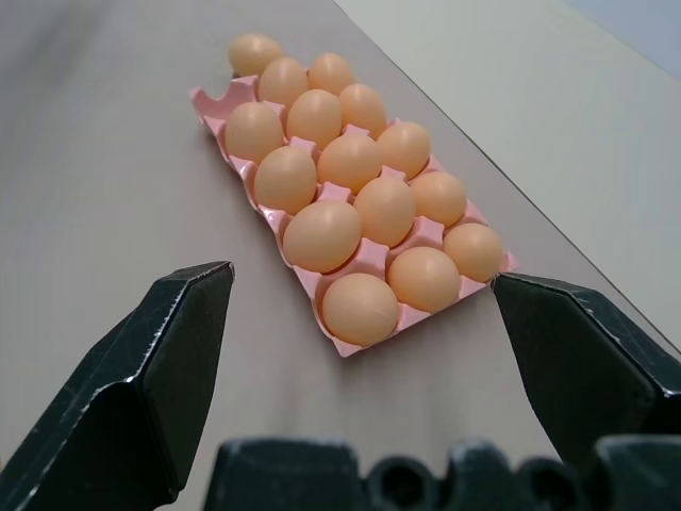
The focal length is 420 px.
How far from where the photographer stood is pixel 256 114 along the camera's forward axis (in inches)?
11.25

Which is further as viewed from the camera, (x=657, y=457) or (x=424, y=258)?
(x=424, y=258)

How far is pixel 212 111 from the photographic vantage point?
0.32 metres

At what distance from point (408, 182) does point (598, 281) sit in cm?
15.4

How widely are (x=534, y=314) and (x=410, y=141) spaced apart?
229 mm

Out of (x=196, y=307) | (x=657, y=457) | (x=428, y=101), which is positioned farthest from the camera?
(x=428, y=101)

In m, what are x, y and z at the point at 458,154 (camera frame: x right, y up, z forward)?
(0.106, 0.086, 0.363)

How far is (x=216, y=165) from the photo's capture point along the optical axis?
12.14 inches

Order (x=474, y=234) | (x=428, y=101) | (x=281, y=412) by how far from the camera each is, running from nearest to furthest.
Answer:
(x=281, y=412), (x=474, y=234), (x=428, y=101)

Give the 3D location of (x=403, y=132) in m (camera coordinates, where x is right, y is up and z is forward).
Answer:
(0.048, 0.086, 0.296)

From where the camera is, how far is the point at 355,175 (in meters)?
0.27

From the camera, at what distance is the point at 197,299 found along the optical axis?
0.250 ft

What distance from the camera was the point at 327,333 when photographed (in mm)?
218

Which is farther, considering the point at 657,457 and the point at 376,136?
the point at 376,136

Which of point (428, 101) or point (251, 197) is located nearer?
point (251, 197)

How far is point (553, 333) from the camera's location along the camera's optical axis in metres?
0.08

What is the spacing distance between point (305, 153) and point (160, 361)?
0.719ft

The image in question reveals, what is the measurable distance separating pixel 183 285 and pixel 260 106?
9.54 inches

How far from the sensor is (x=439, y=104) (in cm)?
40.5

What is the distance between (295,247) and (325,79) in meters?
0.17

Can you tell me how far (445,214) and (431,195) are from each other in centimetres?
1.5

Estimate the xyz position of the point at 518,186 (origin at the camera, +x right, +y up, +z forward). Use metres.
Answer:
(0.152, 0.056, 0.347)

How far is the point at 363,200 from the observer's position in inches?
10.10
